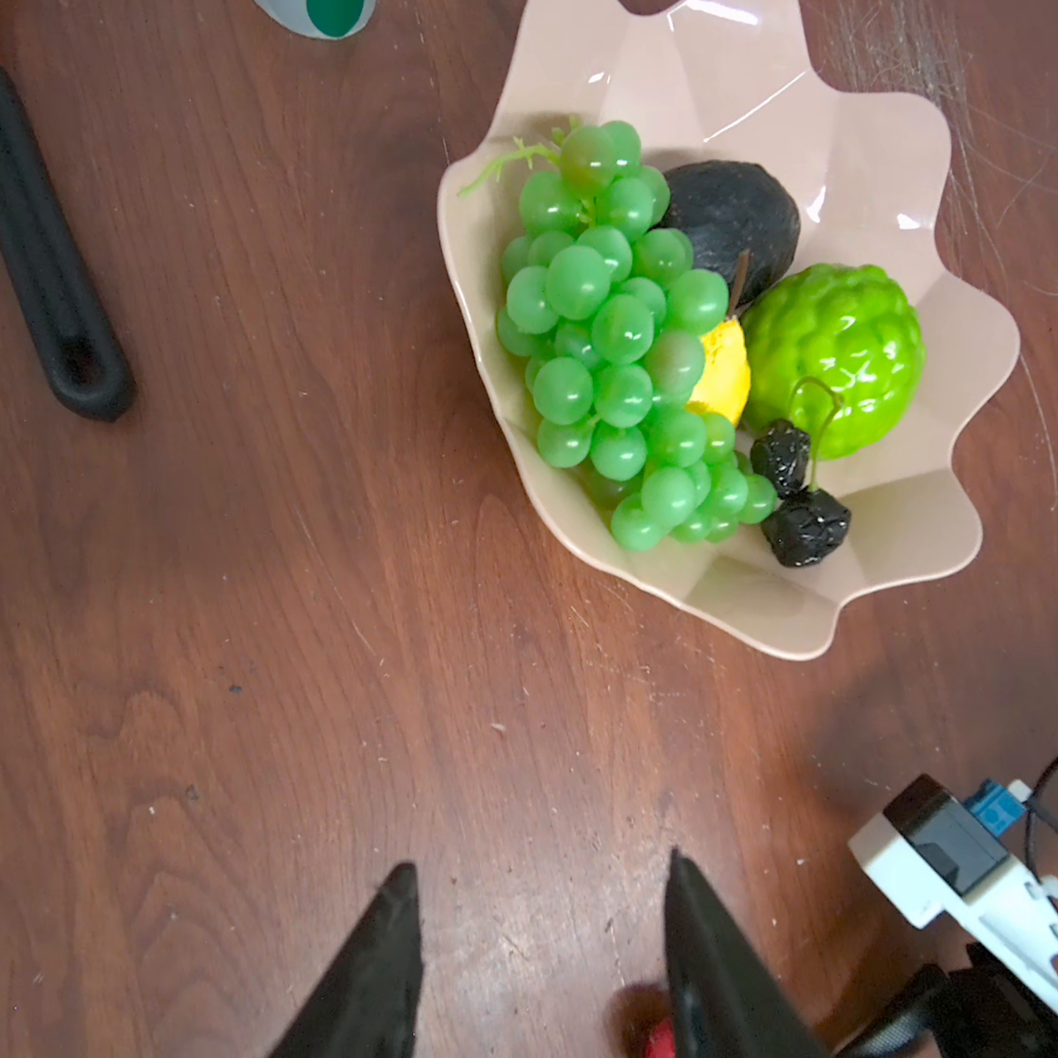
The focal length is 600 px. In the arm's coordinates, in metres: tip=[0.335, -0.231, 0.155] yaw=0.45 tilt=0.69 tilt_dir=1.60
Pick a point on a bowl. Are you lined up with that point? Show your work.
Bowl: pixel (853, 149)
Where the gripper would land if lowered straight down: (422, 744)
Error right in the image ≈ 0.186 m
Error up in the image ≈ 0.250 m
Image right, in the arm's axes = (cos(yaw), sin(yaw)) = (cos(0.45), sin(0.45)) = (0.900, 0.435)
Image up, in the arm's axes = (-sin(yaw), cos(yaw)) = (-0.435, 0.900)
Move = error right × image right + error up × image up = 0.186 × (0.900, 0.435) + 0.250 × (-0.435, 0.900) = (0.059, 0.306) m
New position = tip + move = (0.335, -0.231) + (0.059, 0.306) = (0.394, 0.075) m
Length of the move = √(0.059² + 0.306²) = 0.312 m
Lined up (within 0.02 m)? 0.312 ≥ 0.02, so no
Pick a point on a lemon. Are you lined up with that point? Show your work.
Lemon: pixel (723, 389)
Where the gripper would land if lowered straight down: (422, 744)
Error right in the image ≈ 0.103 m
Error up in the image ≈ 0.126 m
Image right, in the arm's axes = (cos(yaw), sin(yaw)) = (cos(0.45), sin(0.45)) = (0.900, 0.435)
Image up, in the arm's axes = (-sin(yaw), cos(yaw)) = (-0.435, 0.900)
Move = error right × image right + error up × image up = 0.103 × (0.900, 0.435) + 0.126 × (-0.435, 0.900) = (0.038, 0.158) m
New position = tip + move = (0.335, -0.231) + (0.038, 0.158) = (0.373, -0.073) m
Length of the move = √(0.038² + 0.158²) = 0.163 m
Lined up (within 0.02 m)? 0.163 ≥ 0.02, so no
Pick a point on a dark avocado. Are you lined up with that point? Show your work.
Dark avocado: pixel (734, 209)
Where the gripper would land if lowered straight down: (422, 744)
Error right in the image ≈ 0.106 m
Error up in the image ≈ 0.192 m
Image right, in the arm's axes = (cos(yaw), sin(yaw)) = (cos(0.45), sin(0.45)) = (0.900, 0.435)
Image up, in the arm's axes = (-sin(yaw), cos(yaw)) = (-0.435, 0.900)
Move = error right × image right + error up × image up = 0.106 × (0.900, 0.435) + 0.192 × (-0.435, 0.900) = (0.012, 0.219) m
New position = tip + move = (0.335, -0.231) + (0.012, 0.219) = (0.347, -0.012) m
Length of the move = √(0.012² + 0.219²) = 0.219 m
Lined up (within 0.02 m)? 0.219 ≥ 0.02, so no
